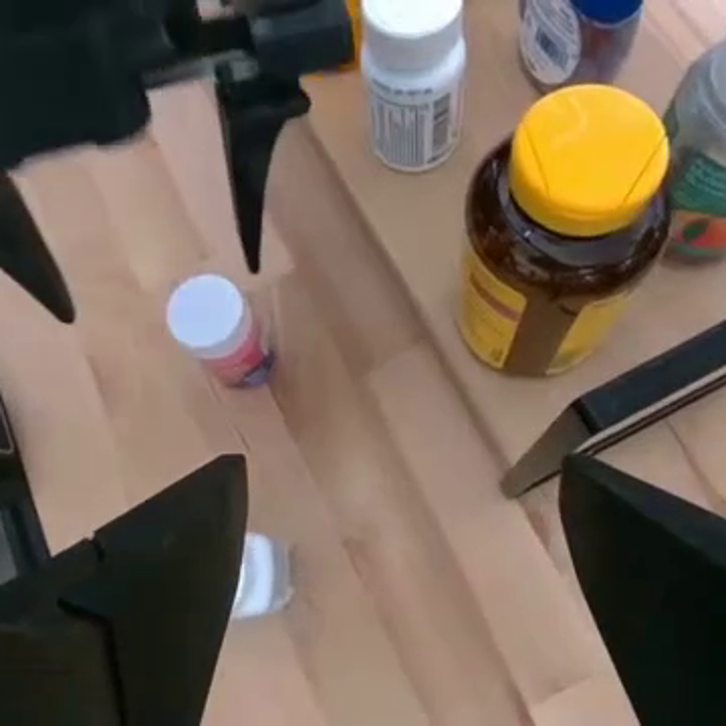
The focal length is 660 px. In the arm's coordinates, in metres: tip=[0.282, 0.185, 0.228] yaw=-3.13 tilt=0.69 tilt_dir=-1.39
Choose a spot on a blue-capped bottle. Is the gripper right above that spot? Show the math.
Blue-capped bottle: at (577, 31)
Where the gripper would land: (438, 552)
Error right in the picture ~ 0.077 m
Error up in the picture ~ 0.231 m
Picture right, in the arm's axes = (cos(yaw), sin(yaw)) = (cos(-3.13), sin(-3.13)) = (-1.000, -0.012)
Picture up, in the arm's axes = (-sin(yaw), cos(yaw)) = (0.012, -1.000)
Move = error right * picture right + error up * picture up = 0.077 * (-1.000, -0.012) + 0.231 * (0.012, -1.000) = (-0.074, -0.232) m
Goal = tip + move = (0.282, 0.185) + (-0.074, -0.232) = (0.208, -0.047) m
Distance to move = sqrt((-0.074)**2 + (-0.232)**2) = 0.244 m
Lined up (within 0.02 m)? 0.244 >= 0.02, so no
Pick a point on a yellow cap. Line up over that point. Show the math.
Yellow cap: at (589, 144)
Where the gripper would land: (438, 552)
Error right in the picture ~ 0.053 m
Error up in the picture ~ 0.112 m
Picture right, in the arm's axes = (cos(yaw), sin(yaw)) = (cos(-3.13), sin(-3.13)) = (-1.000, -0.012)
Picture up, in the arm's axes = (-sin(yaw), cos(yaw)) = (0.012, -1.000)
Move = error right * picture right + error up * picture up = 0.053 * (-1.000, -0.012) + 0.112 * (0.012, -1.000) = (-0.052, -0.113) m
Goal = tip + move = (0.282, 0.185) + (-0.052, -0.113) = (0.230, 0.072) m
Distance to move = sqrt((-0.052)**2 + (-0.113)**2) = 0.124 m
Already lined up (within 0.02 m)? 0.124 >= 0.02, so no
